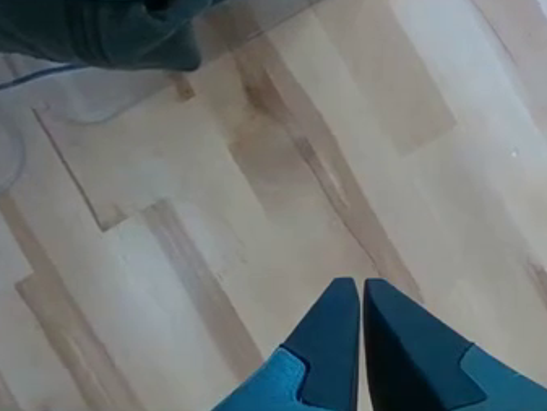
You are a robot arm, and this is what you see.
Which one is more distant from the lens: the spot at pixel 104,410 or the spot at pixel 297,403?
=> spot at pixel 104,410
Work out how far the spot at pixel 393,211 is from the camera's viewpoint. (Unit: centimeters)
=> 31.5
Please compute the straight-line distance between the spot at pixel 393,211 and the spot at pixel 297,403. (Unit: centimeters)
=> 26.6
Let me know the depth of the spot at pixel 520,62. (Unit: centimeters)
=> 32.3
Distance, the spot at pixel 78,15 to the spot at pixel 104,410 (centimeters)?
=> 21.7
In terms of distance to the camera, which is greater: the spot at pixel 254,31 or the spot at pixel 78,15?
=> spot at pixel 254,31
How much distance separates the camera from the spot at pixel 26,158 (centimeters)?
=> 32.0
